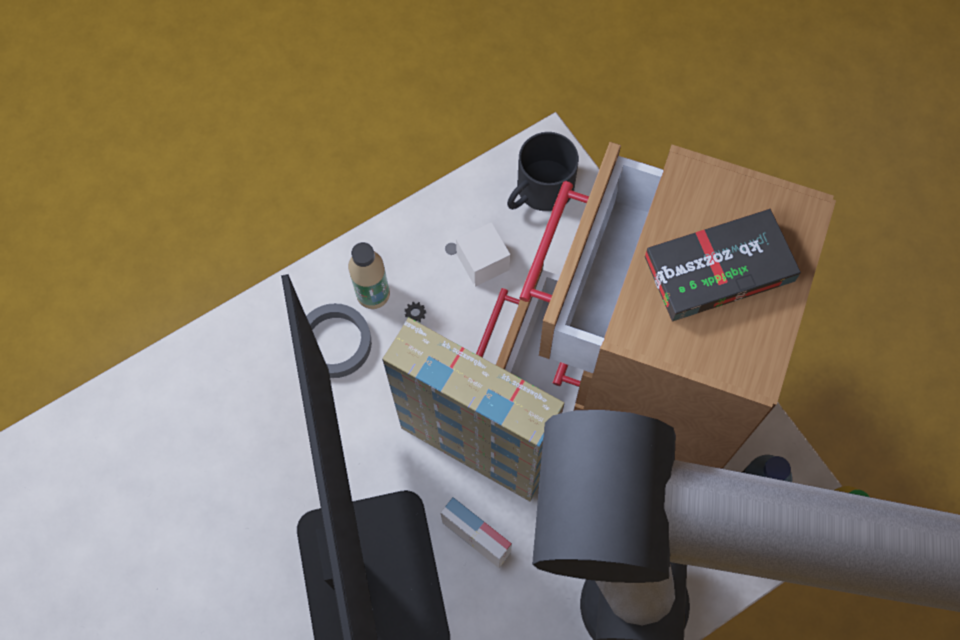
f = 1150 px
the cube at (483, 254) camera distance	5.2 feet.
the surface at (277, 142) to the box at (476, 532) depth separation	4.4 feet.
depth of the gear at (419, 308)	5.3 feet.
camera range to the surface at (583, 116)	9.2 feet.
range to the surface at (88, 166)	9.1 feet.
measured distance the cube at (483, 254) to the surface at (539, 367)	0.6 feet.
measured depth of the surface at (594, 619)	4.7 feet.
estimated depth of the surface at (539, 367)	5.2 feet.
